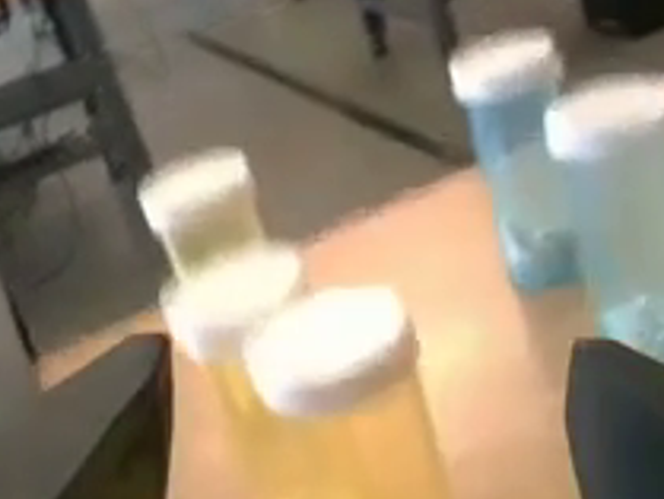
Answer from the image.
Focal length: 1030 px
[request] From the camera's point of view, is pixel x=274, y=348 more than 14 inches away?
[reply] No.
[request] From the camera's point of view, is the medicine bottles near x=360, y=462 more than 13 inches away?
[reply] No.
[request] From the camera's point of view, is pixel x=500, y=90 more than 5 inches away?
[reply] Yes.
[request] From the camera's point of view, is pixel x=122, y=417 more than 4.7 inches away?
[reply] No.
